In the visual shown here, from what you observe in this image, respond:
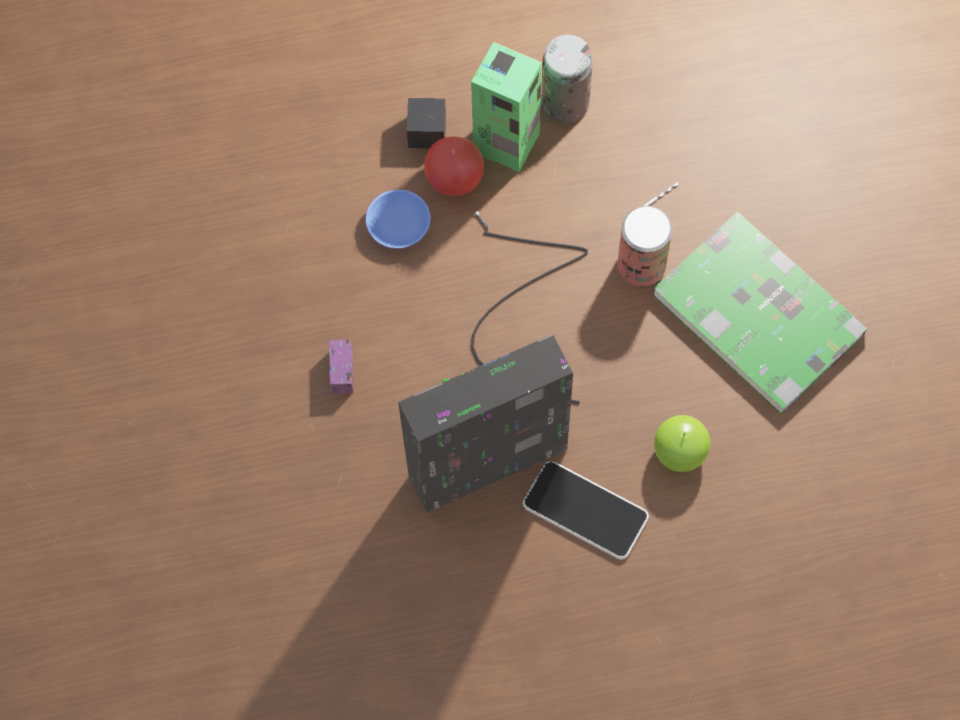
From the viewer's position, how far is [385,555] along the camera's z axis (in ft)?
8.799

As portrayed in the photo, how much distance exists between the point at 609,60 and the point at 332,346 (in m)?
0.583

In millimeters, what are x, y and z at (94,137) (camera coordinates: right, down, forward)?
(-536, -310, 2906)

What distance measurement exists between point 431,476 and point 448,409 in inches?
5.95

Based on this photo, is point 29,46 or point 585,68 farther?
point 29,46

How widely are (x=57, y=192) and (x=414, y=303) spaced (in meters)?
0.522

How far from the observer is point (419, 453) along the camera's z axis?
2478 mm

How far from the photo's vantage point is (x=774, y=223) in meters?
2.845

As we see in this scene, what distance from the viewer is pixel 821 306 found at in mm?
2774

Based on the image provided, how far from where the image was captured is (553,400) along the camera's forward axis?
2525 mm

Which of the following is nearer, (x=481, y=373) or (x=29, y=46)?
(x=481, y=373)

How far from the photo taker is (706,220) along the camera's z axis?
2.848m

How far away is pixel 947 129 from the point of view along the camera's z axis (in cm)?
289.3

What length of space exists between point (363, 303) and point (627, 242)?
1.216 feet

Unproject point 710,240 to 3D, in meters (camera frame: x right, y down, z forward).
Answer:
(0.310, -0.161, 2.811)

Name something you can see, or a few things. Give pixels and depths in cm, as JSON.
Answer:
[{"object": "cube", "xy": [425, 121], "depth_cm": 285.1}, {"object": "box", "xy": [506, 106], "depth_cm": 271.7}]

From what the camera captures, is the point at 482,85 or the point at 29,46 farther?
the point at 29,46

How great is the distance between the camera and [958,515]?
2691 millimetres
